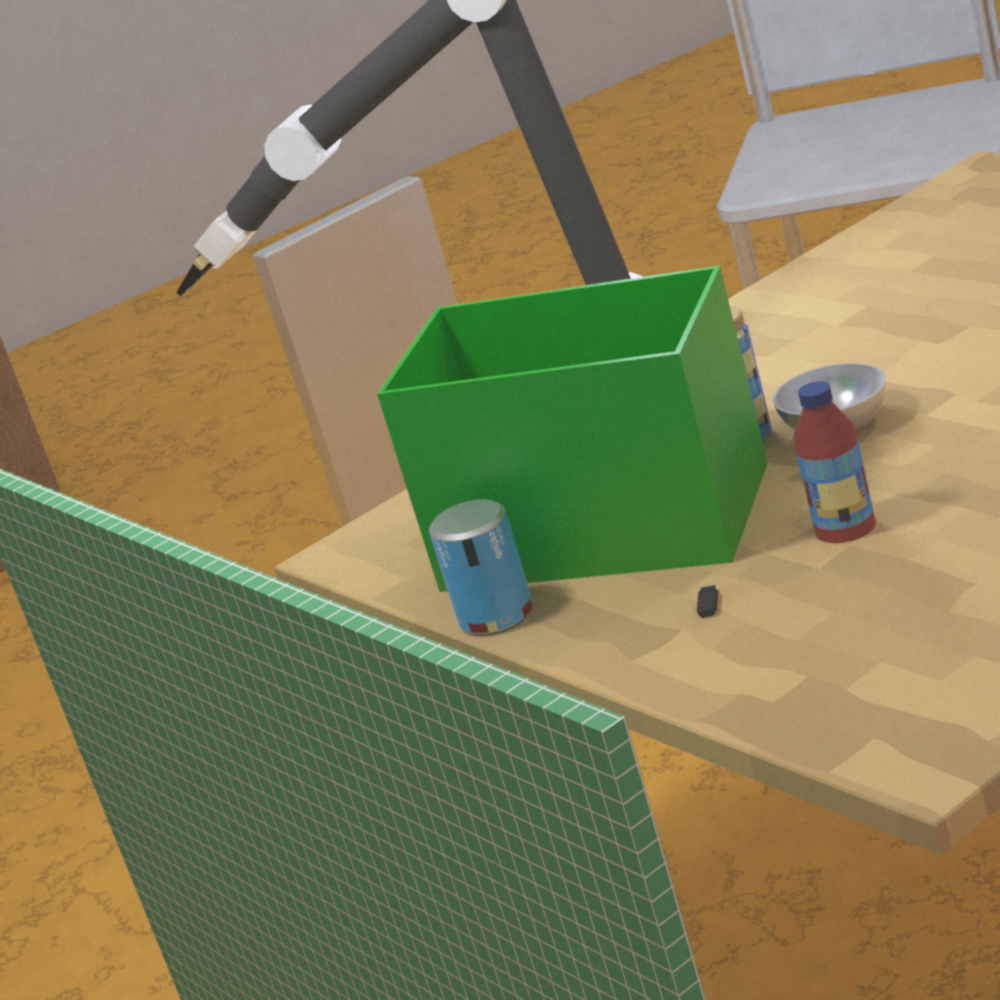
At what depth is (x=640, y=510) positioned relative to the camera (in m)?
2.179

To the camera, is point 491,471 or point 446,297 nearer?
point 491,471

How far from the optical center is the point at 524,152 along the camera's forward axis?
5.672 m

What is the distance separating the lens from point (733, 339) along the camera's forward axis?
2.272 m

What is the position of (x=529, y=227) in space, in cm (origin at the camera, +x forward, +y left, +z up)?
(516.1, -6.6, 60.8)

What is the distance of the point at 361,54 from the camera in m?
5.613

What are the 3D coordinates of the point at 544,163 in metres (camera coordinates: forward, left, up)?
(2.451, -0.047, 0.356)

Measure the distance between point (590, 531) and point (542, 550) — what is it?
0.055 meters

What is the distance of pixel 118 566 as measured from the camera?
2.018 meters

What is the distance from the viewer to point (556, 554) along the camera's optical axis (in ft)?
7.309

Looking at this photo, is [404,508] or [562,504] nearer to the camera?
[562,504]

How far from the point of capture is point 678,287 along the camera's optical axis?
227.2 centimetres

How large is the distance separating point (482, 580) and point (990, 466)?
50.2cm

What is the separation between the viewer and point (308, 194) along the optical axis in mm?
5636

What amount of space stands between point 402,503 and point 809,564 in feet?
1.749

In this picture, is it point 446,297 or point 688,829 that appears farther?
point 446,297

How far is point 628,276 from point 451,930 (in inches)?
36.01
